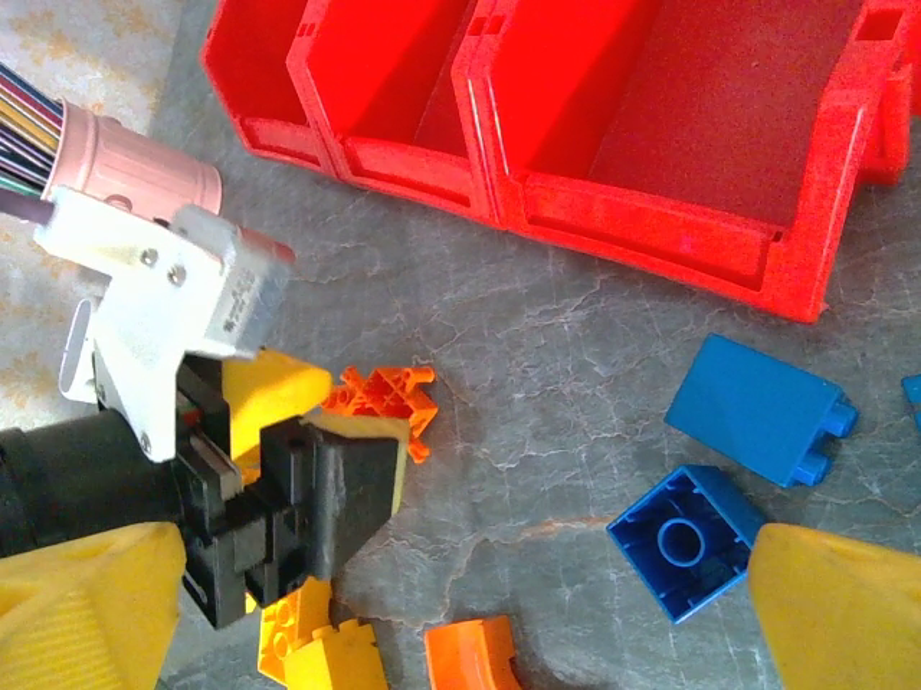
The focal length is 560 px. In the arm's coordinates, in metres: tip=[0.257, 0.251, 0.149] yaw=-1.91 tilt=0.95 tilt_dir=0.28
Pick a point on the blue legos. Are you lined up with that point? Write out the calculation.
Blue legos: pixel (687, 539)
Spot straight below the gripper: (671, 527)
Gap right in the picture ~ 0.002 m
Gap up in the picture ~ -0.003 m
Picture right, in the arm's axes = (cos(yaw), sin(yaw)) = (cos(-1.91), sin(-1.91)) = (-0.333, -0.943)
Picture up, in the arm's axes = (-sin(yaw), cos(yaw)) = (0.943, -0.333)
Move = gap right * picture right + gap up * picture up = 0.002 * (-0.333, -0.943) + (-0.003) * (0.943, -0.333) = (-0.003, -0.001) m
Target = tip + move = (0.257, 0.251) + (-0.003, -0.001) = (0.254, 0.250) m
Length of the move = sqrt((-0.003)**2 + (-0.001)**2) = 0.003 m
Lined up (within 0.02 m)? 0.003 < 0.02, so yes
